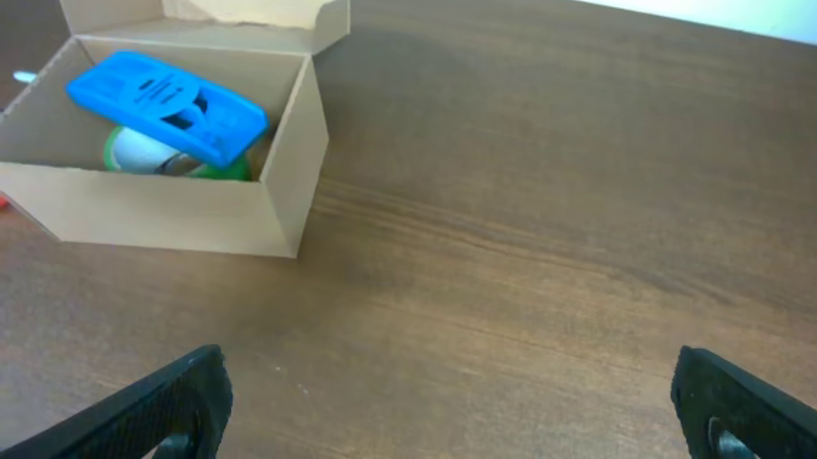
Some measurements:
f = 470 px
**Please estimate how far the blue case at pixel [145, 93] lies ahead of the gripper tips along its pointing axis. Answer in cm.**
26.2

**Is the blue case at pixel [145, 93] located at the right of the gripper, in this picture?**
No.

